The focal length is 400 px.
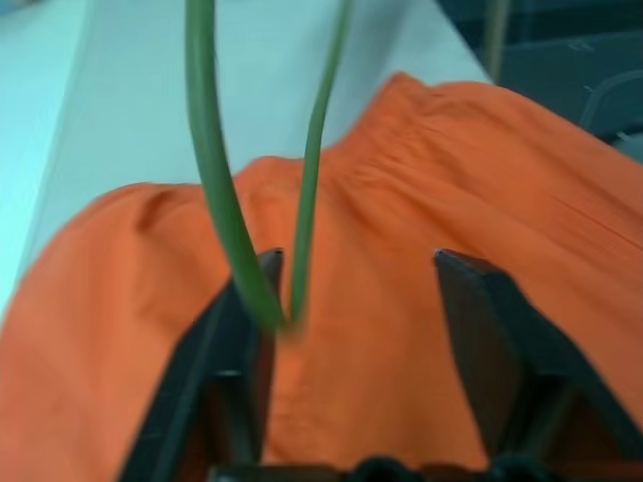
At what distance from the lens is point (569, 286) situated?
0.605ft

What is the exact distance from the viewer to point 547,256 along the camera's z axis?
0.629 ft

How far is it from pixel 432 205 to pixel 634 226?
9.7 cm

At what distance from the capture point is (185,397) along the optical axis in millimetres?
60

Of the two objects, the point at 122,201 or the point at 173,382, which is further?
the point at 122,201

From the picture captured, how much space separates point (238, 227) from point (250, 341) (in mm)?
20

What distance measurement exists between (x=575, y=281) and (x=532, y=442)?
0.147 metres

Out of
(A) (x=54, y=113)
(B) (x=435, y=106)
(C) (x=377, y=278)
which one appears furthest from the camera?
(A) (x=54, y=113)

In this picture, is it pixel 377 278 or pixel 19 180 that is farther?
pixel 19 180

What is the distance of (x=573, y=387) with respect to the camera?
6.2 centimetres

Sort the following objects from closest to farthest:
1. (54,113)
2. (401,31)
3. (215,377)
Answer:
(215,377), (401,31), (54,113)

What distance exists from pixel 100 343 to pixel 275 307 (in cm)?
20.1

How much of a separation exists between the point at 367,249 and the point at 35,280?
218 mm

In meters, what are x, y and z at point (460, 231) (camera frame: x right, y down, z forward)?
(0.073, -0.004, 0.206)

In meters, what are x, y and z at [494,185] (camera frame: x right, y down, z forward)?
(0.095, -0.030, 0.216)

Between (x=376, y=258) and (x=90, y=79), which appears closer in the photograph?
(x=376, y=258)

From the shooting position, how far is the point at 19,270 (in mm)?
324

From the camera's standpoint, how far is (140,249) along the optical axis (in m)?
0.236

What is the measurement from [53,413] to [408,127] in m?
0.268

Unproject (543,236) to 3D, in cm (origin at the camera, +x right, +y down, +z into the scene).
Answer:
(11.1, -0.2, 19.7)

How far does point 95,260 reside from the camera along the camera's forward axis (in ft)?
0.811

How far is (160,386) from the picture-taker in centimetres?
6.3

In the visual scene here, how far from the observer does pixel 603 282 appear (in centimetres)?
18.8
